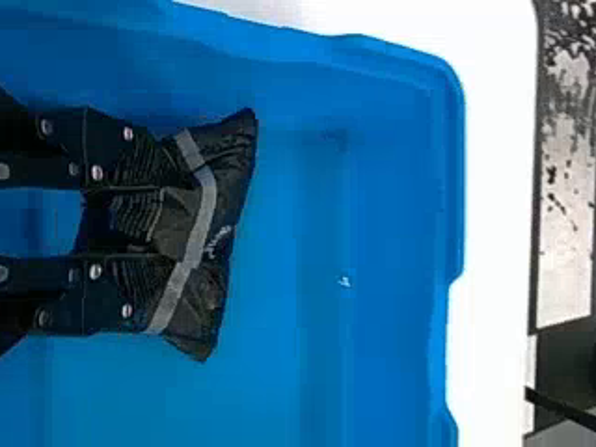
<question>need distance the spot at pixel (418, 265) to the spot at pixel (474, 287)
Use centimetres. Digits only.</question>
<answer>13.6</answer>
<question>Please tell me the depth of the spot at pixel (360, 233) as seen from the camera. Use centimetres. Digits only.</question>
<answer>26.7</answer>
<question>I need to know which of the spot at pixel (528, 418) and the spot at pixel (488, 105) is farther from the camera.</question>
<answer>spot at pixel (528, 418)</answer>
